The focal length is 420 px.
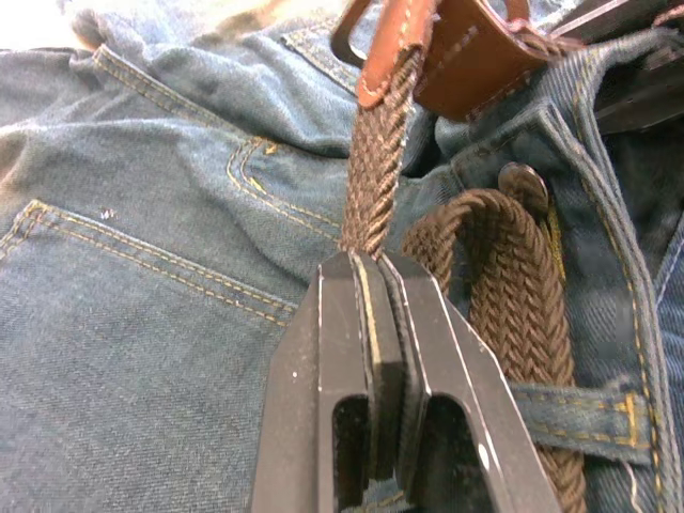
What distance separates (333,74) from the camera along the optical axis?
0.241 meters

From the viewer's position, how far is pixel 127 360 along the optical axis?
0.154 meters

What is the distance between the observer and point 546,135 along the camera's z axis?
0.106 m

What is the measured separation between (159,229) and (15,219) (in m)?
0.072

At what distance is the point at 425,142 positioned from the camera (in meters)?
0.168

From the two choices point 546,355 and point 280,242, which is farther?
point 280,242

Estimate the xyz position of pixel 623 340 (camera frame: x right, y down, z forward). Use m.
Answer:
(0.068, 0.021, 0.099)

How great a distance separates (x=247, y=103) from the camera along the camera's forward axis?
0.698ft

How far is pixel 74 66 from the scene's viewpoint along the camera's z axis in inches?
9.74

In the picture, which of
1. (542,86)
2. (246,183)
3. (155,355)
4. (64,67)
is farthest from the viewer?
(64,67)

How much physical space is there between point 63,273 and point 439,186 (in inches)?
6.19

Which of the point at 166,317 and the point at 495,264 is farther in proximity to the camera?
the point at 166,317

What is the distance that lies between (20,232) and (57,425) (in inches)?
3.75

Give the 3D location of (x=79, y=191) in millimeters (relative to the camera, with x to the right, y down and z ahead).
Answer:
(-123, -29, 195)

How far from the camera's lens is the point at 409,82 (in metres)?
0.088

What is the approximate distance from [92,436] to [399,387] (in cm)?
12.8

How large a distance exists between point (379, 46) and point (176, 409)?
13.0 cm

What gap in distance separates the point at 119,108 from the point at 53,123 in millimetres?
37

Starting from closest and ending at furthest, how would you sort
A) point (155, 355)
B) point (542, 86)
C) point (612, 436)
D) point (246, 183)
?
point (612, 436)
point (542, 86)
point (155, 355)
point (246, 183)

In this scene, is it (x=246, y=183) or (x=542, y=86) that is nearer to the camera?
(x=542, y=86)

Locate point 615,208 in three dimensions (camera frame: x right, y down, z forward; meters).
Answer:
(0.068, -0.011, 0.102)

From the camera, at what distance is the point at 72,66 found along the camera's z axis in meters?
0.248

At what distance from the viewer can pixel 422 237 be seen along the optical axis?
0.108 m
